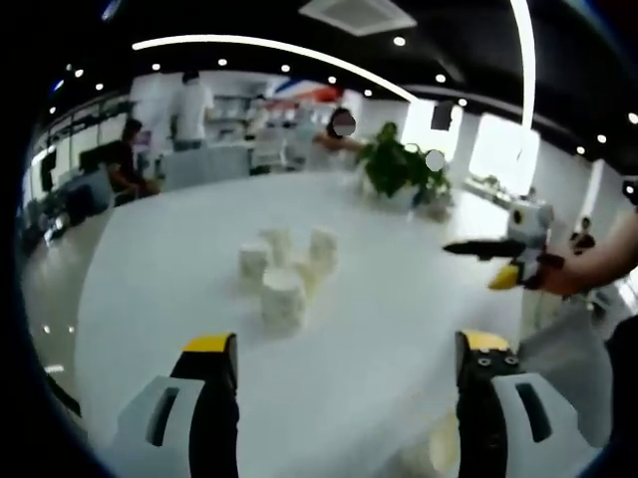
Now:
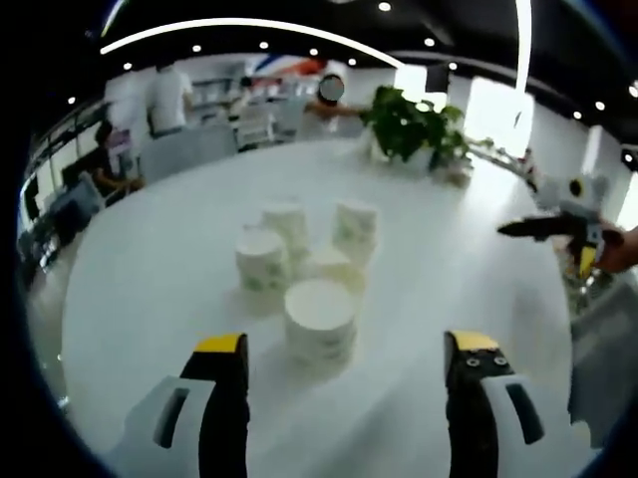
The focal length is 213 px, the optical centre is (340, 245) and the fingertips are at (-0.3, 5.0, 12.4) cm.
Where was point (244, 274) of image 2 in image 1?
[241, 278]
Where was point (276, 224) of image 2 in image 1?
[269, 241]
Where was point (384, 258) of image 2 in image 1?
[347, 275]
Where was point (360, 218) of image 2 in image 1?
[327, 241]
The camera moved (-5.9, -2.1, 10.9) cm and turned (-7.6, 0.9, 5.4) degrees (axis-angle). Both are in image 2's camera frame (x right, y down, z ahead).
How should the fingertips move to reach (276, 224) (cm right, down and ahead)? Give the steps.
In image 1: (269, 241)
Lens distortion: too large to triangulate
Depth by eye ≈ 24.4 cm
Right of the camera ≈ -7.6 cm
Down from the camera ≈ -2.4 cm
Offset = (right, down, depth) − fingertips = (-7.6, -2.4, 24.4) − (-0.3, 5.0, 12.4) = (-7.3, -7.4, 12.0) cm
Between the fingers? no
